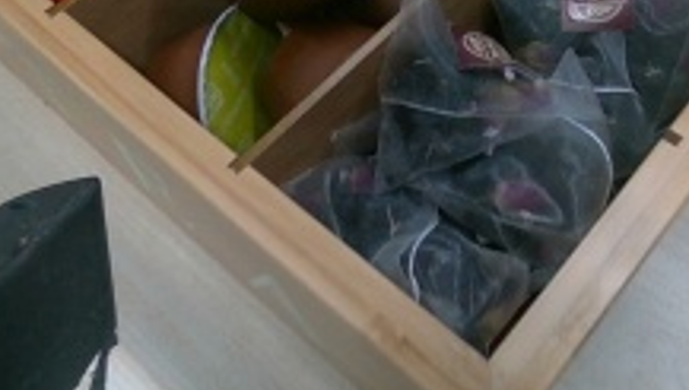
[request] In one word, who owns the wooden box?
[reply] Unknown
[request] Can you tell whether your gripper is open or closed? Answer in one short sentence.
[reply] I can't tell for sure, because only one dark finger is visible at the left edge.
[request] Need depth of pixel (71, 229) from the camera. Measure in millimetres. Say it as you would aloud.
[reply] Eighty millimetres
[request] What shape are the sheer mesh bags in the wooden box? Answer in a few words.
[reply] Roughly pyramid-shaped
